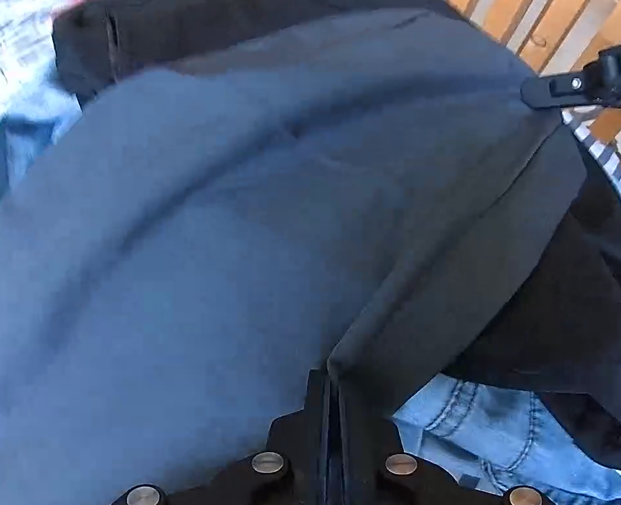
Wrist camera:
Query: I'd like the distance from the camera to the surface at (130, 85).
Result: around 0.146 m
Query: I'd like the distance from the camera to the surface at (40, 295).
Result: around 0.111 m
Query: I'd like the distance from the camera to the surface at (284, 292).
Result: around 0.127 m
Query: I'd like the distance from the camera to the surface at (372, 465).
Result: around 0.070 m
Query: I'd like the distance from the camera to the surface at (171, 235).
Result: around 0.130 m
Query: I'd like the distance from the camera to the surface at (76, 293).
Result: around 0.116 m
